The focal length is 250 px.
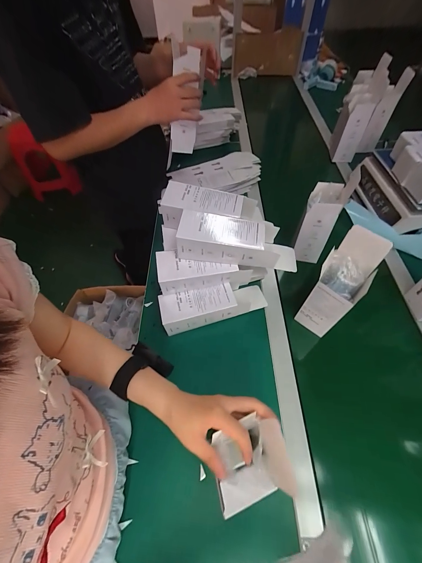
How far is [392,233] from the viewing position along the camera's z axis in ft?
2.284

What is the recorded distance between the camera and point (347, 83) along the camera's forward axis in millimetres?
1255

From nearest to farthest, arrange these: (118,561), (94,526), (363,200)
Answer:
(94,526) → (118,561) → (363,200)

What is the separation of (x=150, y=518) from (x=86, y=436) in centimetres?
22.7

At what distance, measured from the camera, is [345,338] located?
2.554 ft

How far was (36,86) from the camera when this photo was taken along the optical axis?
52.9 cm

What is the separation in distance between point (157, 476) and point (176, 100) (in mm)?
766

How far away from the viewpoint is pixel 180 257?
506 millimetres

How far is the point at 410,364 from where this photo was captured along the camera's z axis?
64.3cm

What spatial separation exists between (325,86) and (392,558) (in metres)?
1.830

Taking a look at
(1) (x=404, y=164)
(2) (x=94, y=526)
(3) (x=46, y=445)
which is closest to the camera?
(3) (x=46, y=445)

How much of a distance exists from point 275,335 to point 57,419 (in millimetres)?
460

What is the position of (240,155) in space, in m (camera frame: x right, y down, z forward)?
(0.108, -0.461, 0.914)

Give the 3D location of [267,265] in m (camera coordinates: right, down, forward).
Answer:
(0.112, -0.031, 0.491)

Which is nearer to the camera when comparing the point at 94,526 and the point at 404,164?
the point at 94,526

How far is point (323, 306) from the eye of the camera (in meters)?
0.490

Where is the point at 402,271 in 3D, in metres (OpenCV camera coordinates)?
(0.523, -0.027, 0.680)

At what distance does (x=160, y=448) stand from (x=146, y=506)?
0.081 meters

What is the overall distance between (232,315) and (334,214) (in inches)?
12.41

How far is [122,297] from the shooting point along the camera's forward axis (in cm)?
114.9

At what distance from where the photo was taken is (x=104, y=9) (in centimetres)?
53.9

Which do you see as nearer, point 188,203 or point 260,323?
point 188,203

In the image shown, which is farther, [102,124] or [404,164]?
[404,164]
